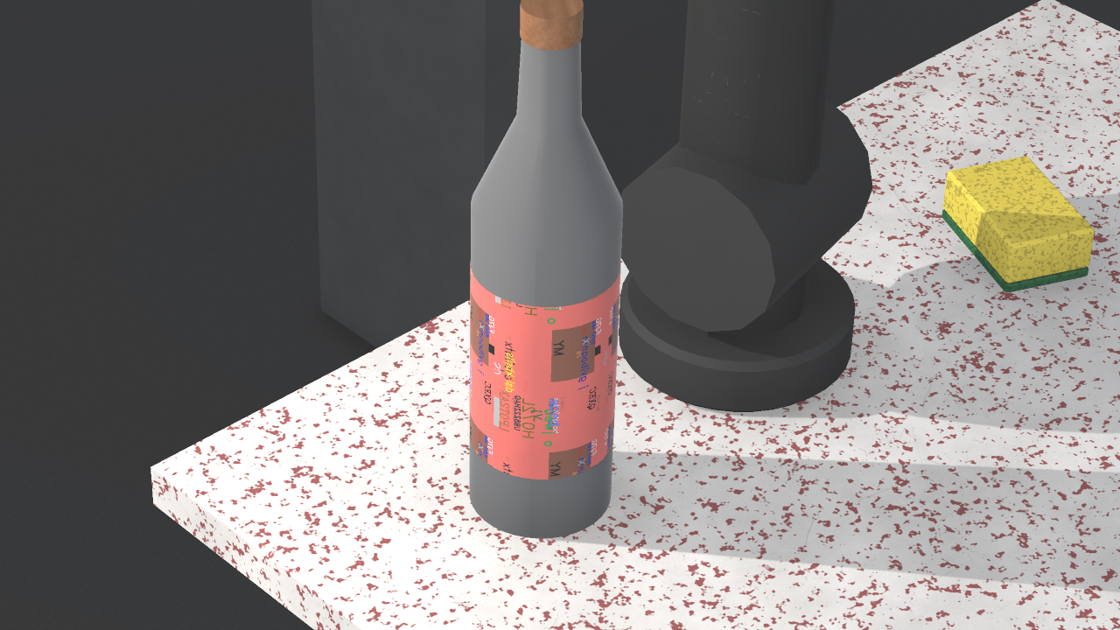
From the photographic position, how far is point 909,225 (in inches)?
70.87

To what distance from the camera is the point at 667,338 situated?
1.642 metres

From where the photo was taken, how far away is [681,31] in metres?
3.773

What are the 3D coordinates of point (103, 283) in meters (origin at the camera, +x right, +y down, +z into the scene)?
(-0.509, -0.035, 3.299)

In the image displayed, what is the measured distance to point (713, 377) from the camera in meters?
1.630

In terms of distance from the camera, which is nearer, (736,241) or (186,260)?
(736,241)

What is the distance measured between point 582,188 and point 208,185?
6.770 feet

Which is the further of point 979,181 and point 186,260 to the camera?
point 186,260

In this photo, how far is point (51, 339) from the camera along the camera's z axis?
321.3 centimetres

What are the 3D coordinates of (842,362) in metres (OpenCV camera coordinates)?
(0.159, 0.027, 1.665)

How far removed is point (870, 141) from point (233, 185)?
1692mm

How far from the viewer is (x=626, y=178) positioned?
3.495 m

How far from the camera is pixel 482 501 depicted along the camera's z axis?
1.560 m

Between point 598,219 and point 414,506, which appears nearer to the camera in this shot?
point 598,219

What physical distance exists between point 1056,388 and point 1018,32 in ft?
1.297

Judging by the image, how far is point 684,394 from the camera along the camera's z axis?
164.4 centimetres

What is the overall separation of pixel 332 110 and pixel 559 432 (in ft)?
5.288
